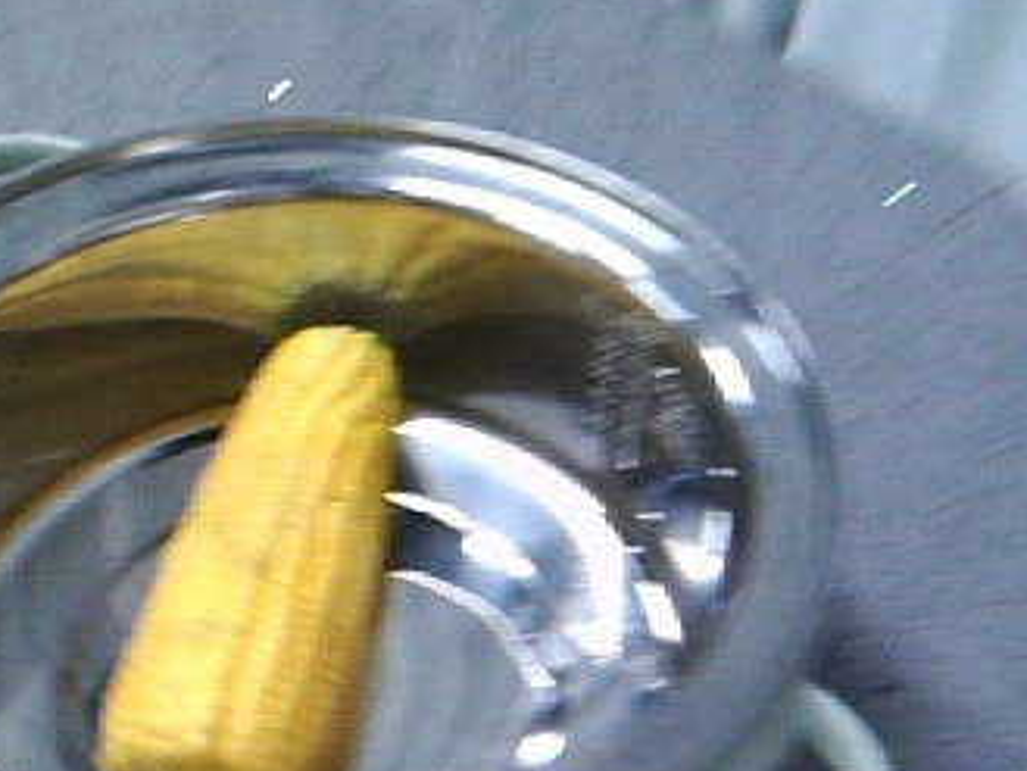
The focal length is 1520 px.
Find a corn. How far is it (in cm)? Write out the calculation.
Pixel: (241, 675)
Endpoints: (167, 551), (378, 606)
Apparent span = √((378 - 167)² + (606 - 551)²) = 218 px
Real span ≈ 5.2 cm
Distance = focal length · real span / apparent span = 1520 · 5.2 / 218 = 36.3 cm
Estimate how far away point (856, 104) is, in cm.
68.4
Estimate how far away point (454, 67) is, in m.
0.684
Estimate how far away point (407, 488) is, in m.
0.445
